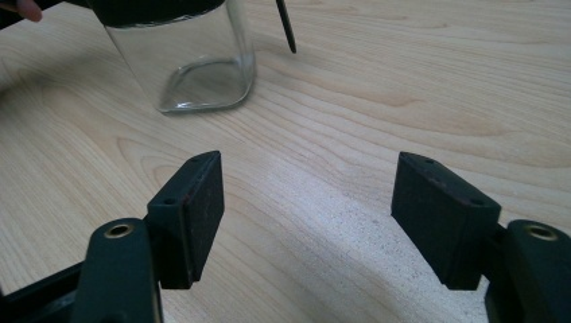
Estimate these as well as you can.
<question>is there a jar here</question>
<answer>yes</answer>
<question>Quick one: depth of the surface at (144, 51)? Measure in mm. Reply in plain English.</question>
<answer>It's 162 millimetres away.</answer>
<question>Distance of the surface at (284, 257) from the lens? Measure in mm. Reply in plain English.</question>
<answer>The surface at (284, 257) sits about 130 millimetres away.</answer>
